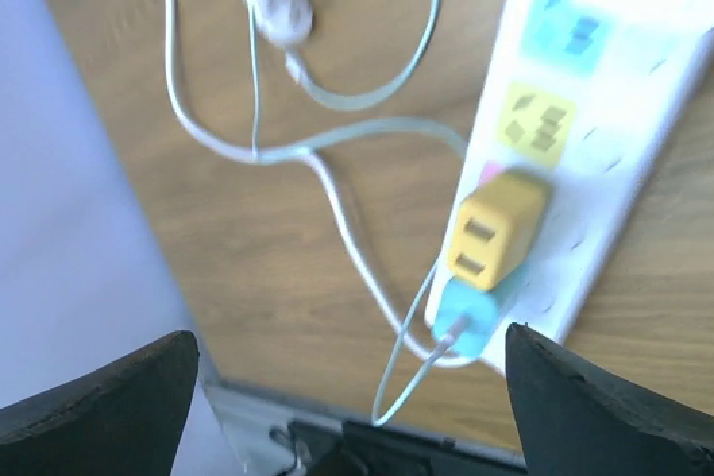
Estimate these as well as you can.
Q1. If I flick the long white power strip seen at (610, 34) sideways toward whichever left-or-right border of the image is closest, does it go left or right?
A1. Right

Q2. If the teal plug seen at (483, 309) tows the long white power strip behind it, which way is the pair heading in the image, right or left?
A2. Left

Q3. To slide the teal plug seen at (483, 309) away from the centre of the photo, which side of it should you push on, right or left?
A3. Left

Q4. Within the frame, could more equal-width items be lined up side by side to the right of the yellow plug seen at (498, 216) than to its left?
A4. No

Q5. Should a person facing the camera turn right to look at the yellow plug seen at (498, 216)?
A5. No

